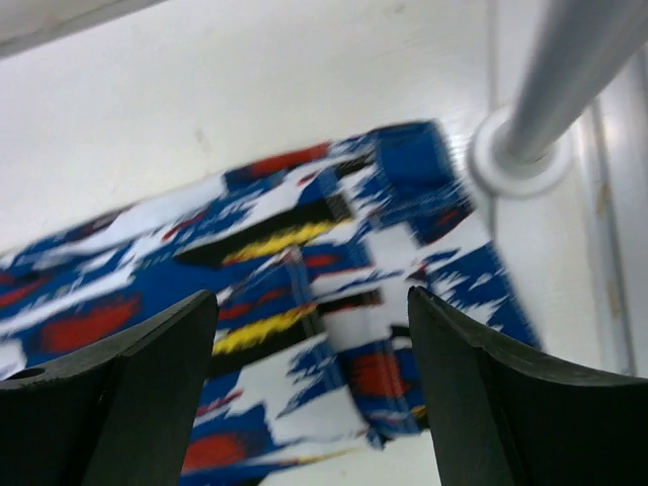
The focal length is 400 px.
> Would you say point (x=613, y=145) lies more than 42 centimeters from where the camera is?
No
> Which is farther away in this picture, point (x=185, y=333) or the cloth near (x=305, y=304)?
The cloth near (x=305, y=304) is farther.
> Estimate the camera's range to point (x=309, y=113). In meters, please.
I'd say 0.30 meters.
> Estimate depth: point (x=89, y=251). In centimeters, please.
Looks like 34 centimeters.
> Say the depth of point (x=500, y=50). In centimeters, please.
26 centimeters.
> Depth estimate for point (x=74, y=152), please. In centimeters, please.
It's 36 centimeters away.
